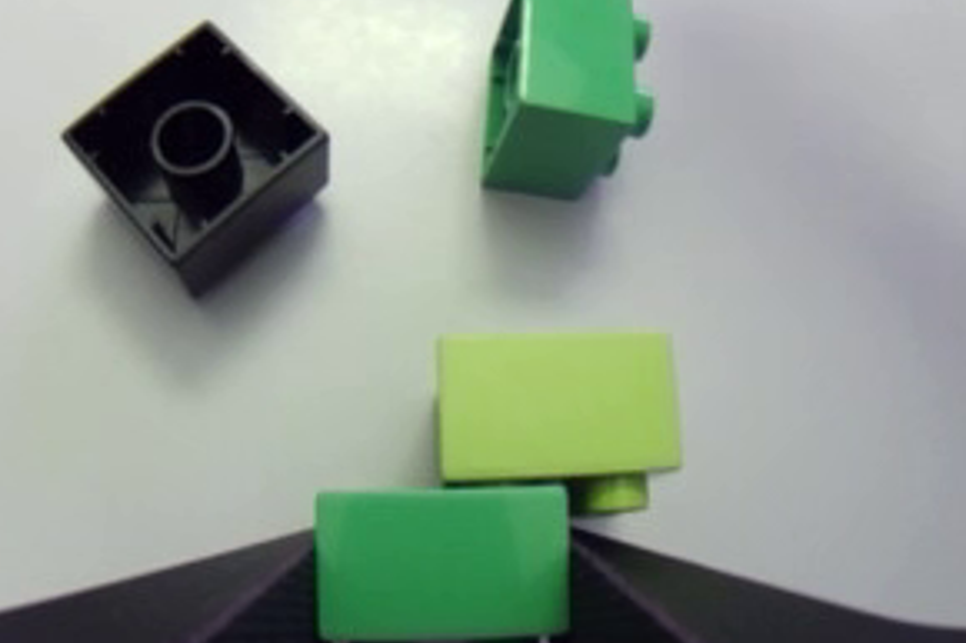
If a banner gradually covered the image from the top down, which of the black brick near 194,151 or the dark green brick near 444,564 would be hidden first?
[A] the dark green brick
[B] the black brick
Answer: B
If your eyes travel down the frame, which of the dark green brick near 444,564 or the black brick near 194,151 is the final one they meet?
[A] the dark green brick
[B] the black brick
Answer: A
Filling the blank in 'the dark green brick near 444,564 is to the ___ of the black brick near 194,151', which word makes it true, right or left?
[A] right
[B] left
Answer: A
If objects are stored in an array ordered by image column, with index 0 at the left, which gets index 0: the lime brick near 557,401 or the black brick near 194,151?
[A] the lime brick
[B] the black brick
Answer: B
